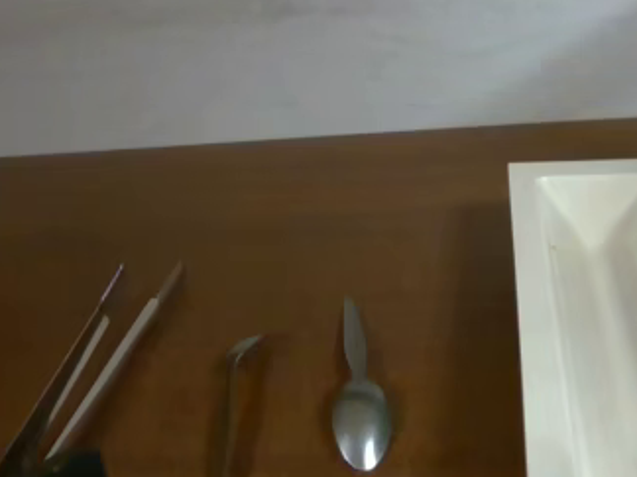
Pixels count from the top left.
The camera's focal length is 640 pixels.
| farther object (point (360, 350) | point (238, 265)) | Point (238, 265) |
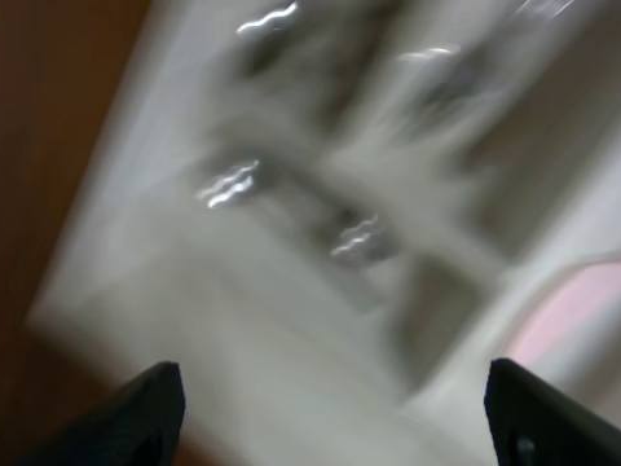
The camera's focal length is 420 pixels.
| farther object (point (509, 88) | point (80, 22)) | Point (80, 22) |
